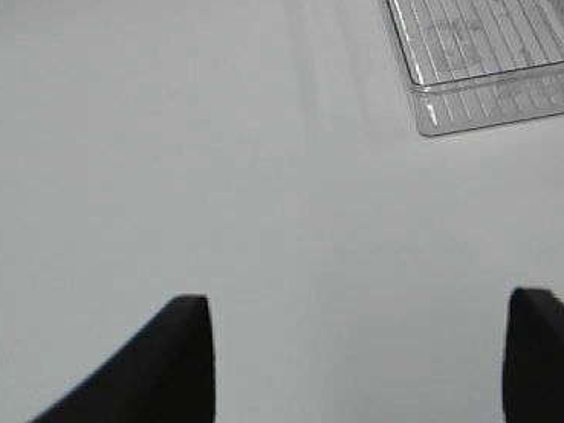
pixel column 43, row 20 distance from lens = 58.4 centimetres
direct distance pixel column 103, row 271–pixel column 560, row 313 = 36.1 centimetres
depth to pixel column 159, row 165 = 48.1 centimetres
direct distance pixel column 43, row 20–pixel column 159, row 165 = 18.6 centimetres
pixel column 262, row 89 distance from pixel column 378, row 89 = 7.9 centimetres
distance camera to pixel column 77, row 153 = 49.7 centimetres
